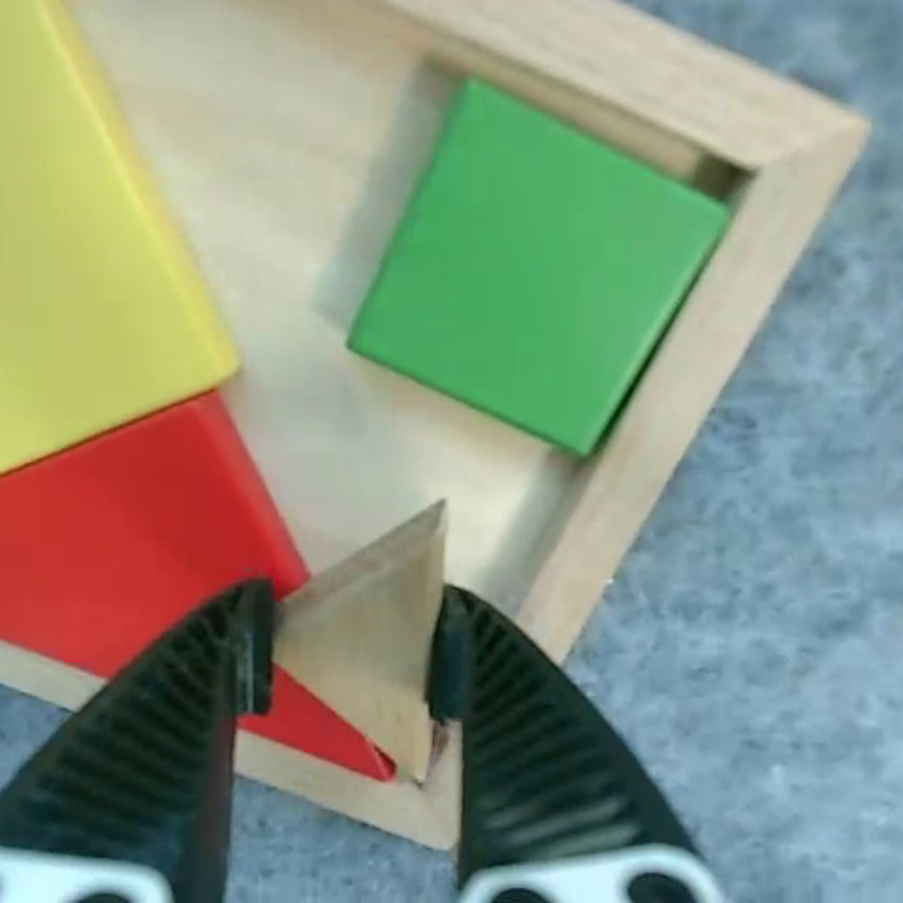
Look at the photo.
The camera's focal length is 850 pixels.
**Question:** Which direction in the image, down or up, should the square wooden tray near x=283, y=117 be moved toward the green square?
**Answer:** Down

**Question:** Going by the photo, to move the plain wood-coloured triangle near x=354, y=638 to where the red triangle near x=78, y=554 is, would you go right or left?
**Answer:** Left

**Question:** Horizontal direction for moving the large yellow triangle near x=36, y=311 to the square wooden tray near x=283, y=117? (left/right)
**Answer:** Right

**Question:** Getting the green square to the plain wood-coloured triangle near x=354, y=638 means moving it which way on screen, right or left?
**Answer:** Left

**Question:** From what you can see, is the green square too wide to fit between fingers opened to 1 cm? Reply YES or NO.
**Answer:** YES

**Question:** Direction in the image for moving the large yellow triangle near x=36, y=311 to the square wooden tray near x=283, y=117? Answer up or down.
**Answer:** Up

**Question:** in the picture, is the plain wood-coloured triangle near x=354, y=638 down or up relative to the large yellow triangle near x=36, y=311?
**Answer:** Down

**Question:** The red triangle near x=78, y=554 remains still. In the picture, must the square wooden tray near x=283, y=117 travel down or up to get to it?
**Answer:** Down

